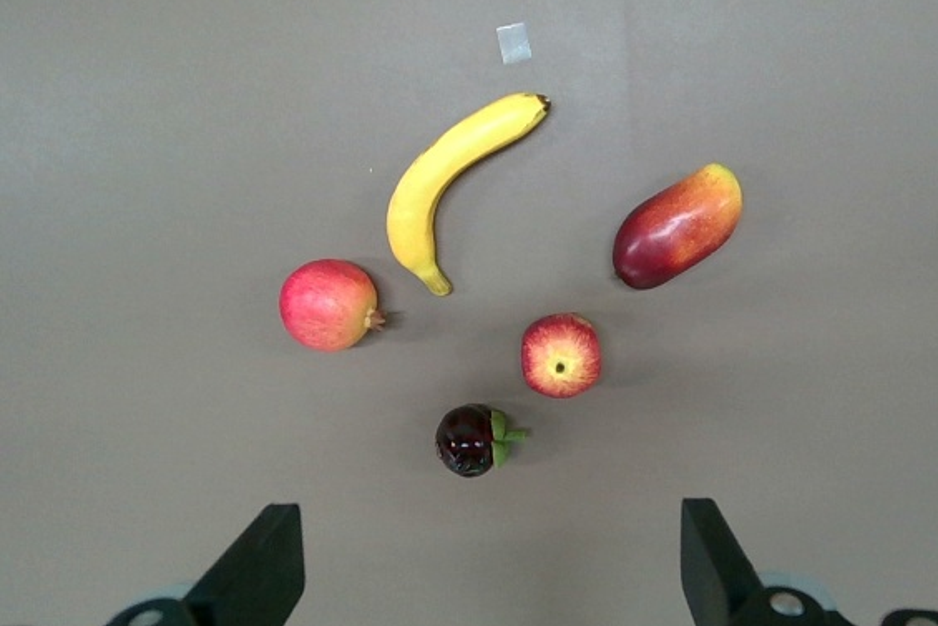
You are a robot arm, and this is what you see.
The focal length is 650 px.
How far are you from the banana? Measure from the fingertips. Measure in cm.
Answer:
39.9 centimetres.
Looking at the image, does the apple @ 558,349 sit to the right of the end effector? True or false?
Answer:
True.
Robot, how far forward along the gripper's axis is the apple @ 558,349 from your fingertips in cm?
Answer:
35.3 centimetres.
